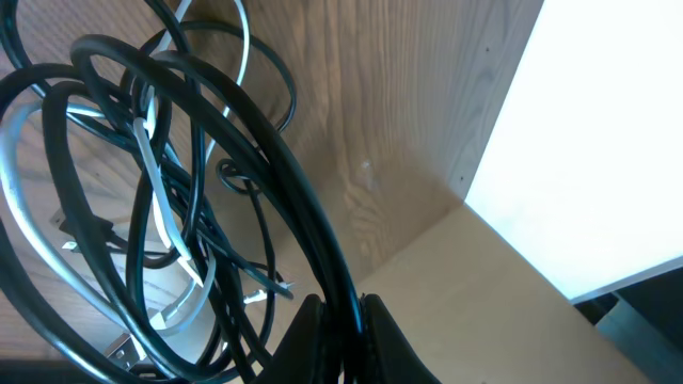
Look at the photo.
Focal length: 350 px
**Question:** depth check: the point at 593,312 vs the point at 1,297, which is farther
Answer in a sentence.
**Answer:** That's the point at 593,312.

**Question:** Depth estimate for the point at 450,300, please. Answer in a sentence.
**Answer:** It's roughly 0.892 metres from the lens.

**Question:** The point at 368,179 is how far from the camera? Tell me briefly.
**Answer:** 0.511 metres or so.

